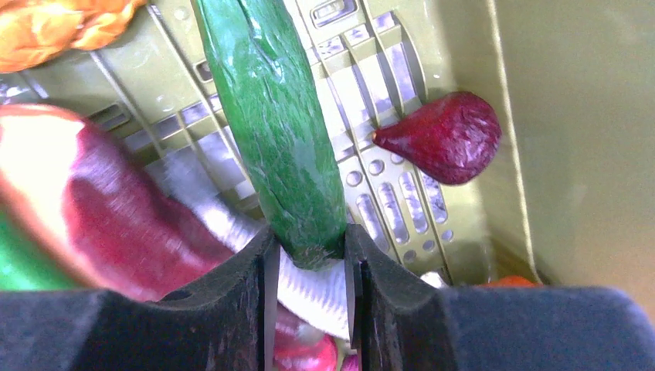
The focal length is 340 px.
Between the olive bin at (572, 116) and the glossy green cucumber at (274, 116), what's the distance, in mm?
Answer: 130 millimetres
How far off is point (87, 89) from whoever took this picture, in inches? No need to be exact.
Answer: 6 inches
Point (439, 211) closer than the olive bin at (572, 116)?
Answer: No
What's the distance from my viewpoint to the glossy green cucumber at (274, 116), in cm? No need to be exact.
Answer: 10 centimetres
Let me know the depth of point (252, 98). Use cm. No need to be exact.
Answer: 9 centimetres
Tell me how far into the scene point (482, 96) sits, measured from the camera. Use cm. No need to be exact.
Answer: 18 centimetres
